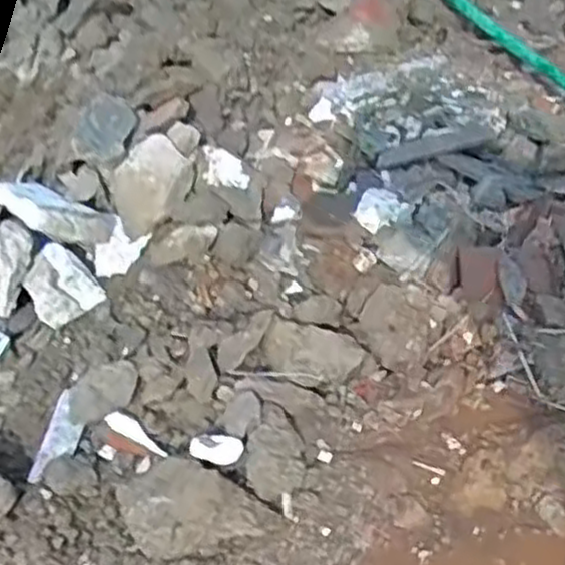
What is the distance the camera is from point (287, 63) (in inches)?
42.06

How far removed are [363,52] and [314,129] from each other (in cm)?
15.9

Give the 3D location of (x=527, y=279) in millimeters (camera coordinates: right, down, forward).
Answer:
(276, -3, 845)

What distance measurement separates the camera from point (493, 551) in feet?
2.152

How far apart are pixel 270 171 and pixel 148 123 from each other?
14.8 cm

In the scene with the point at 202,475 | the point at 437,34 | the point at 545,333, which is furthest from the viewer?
the point at 437,34

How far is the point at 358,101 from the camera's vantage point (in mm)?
1044

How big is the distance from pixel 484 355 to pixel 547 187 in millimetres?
253

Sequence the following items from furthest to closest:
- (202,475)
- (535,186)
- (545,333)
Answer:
(535,186)
(545,333)
(202,475)

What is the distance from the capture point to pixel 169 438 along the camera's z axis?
2.513 feet

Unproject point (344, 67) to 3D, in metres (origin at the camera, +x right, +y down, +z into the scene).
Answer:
(0.087, -0.293, 1.090)

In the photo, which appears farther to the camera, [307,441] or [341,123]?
[341,123]

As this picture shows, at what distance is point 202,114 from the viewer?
3.225 feet

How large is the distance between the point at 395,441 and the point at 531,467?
137 mm

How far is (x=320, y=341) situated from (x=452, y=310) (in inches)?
6.15

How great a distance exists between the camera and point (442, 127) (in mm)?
972

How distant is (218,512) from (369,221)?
0.382 m

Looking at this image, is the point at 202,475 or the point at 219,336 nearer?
the point at 202,475

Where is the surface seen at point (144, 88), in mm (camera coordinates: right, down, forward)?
(-159, -225, 959)

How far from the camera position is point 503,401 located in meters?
0.773

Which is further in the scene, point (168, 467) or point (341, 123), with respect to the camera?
point (341, 123)

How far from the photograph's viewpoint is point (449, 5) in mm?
1138

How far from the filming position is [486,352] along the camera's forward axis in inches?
31.69
